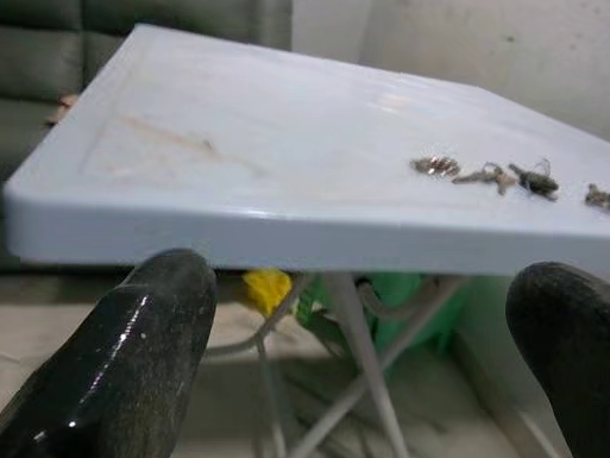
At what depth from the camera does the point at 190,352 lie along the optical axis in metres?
0.09

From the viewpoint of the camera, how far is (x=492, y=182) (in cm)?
46.4

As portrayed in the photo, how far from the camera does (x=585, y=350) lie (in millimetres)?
74

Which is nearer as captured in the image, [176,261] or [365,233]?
[176,261]

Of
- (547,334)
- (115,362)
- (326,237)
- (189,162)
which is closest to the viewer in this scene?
(115,362)

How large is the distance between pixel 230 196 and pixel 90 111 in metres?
0.19

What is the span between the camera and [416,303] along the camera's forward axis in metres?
0.70

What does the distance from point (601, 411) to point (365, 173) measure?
359 millimetres

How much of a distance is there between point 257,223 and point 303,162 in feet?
0.41

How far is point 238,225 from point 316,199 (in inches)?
2.74

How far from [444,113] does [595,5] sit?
0.52 meters

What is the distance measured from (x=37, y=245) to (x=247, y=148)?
190mm

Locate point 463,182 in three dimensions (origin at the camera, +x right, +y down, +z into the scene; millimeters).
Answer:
(149, -44, 445)

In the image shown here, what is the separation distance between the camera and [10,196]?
0.28m

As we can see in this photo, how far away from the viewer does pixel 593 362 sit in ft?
0.24

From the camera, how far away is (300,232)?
1.048ft

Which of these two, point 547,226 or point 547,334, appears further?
point 547,226

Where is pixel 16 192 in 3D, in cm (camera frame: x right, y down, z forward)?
(-16.1, -2.1, 27.8)

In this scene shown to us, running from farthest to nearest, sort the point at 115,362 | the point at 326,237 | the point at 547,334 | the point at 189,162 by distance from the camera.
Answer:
the point at 189,162 > the point at 326,237 > the point at 547,334 > the point at 115,362

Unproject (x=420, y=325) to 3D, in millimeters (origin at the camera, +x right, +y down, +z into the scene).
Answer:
(172, 142, 701)

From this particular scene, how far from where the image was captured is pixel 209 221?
30.1 cm

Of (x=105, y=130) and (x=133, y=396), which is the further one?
(x=105, y=130)

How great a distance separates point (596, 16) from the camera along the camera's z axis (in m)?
0.95
